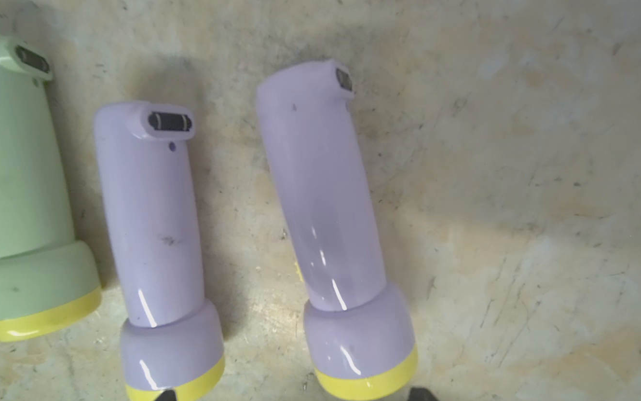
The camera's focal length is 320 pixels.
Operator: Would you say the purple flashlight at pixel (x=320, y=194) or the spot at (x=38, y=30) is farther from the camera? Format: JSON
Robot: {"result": "spot at (x=38, y=30)"}
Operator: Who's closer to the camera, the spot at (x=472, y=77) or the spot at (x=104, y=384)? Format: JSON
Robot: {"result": "spot at (x=472, y=77)"}
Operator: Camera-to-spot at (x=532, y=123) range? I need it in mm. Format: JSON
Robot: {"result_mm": 143}
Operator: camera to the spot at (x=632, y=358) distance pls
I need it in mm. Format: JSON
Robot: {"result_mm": 161}
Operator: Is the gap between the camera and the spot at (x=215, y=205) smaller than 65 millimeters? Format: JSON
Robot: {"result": false}
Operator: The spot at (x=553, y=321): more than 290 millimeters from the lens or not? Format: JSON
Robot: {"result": false}
